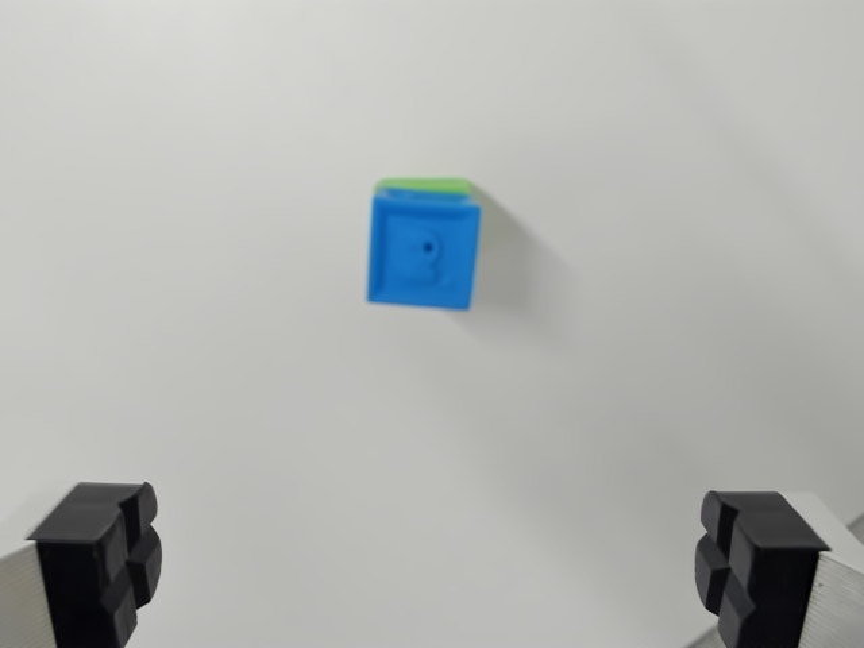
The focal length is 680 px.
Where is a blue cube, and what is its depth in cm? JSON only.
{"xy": [424, 230], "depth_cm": 34.0}
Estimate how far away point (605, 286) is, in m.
0.451
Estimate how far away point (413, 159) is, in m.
0.425
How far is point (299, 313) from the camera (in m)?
0.452
